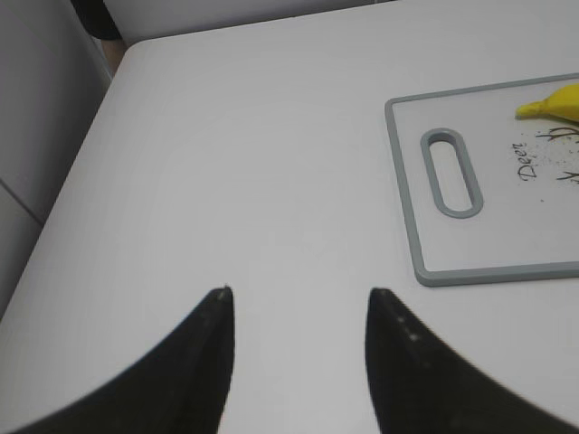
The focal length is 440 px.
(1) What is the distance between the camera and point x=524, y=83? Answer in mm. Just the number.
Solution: 466
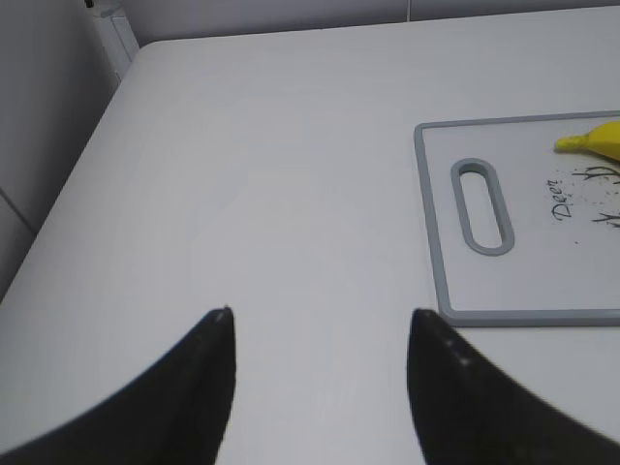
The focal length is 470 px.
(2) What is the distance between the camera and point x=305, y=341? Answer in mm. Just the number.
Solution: 355
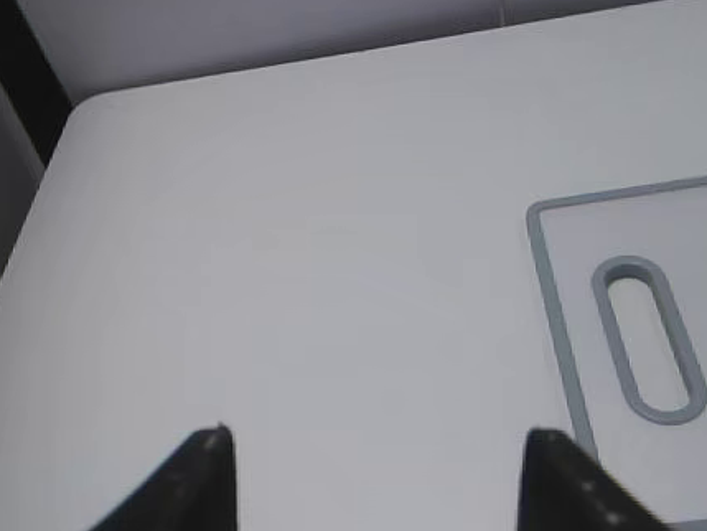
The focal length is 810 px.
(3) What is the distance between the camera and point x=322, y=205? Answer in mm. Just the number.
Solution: 558
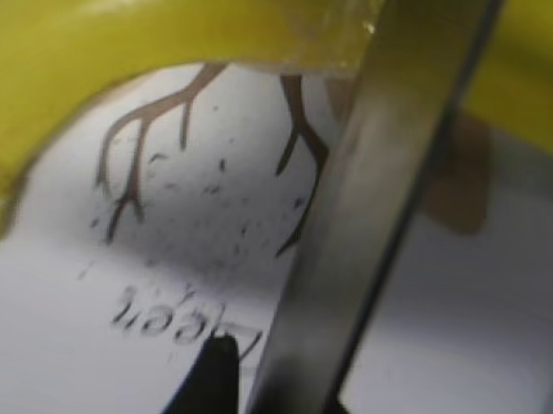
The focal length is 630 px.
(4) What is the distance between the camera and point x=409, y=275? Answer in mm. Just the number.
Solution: 179
